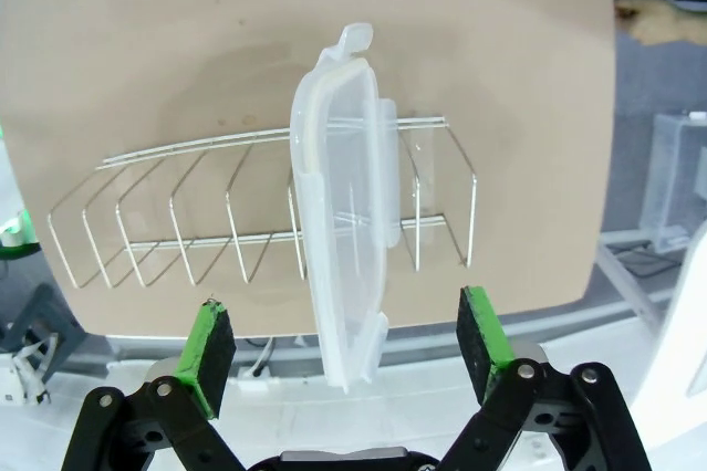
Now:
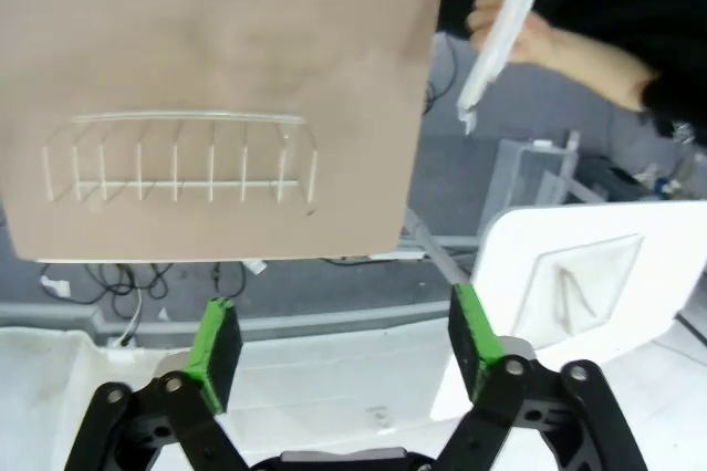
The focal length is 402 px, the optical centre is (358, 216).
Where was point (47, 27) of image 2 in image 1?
[49, 50]
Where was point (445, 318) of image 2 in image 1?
[606, 324]
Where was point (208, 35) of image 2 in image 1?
[267, 11]
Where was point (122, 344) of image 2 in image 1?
[254, 374]
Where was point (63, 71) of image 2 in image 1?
[80, 103]
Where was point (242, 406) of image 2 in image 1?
[388, 438]
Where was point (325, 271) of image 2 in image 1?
hidden
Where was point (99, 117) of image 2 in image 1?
[136, 157]
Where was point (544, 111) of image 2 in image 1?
[694, 76]
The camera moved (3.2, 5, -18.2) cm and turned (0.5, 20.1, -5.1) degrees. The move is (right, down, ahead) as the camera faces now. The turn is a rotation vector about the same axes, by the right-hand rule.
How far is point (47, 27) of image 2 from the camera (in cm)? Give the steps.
In image 1: (49, 50)
Lens distortion: too large to triangulate
Depth by eye ≈ 33.9 cm
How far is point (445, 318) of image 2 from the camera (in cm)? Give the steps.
In image 1: (606, 324)
Lens distortion: too large to triangulate
Depth by eye ≈ 204.6 cm
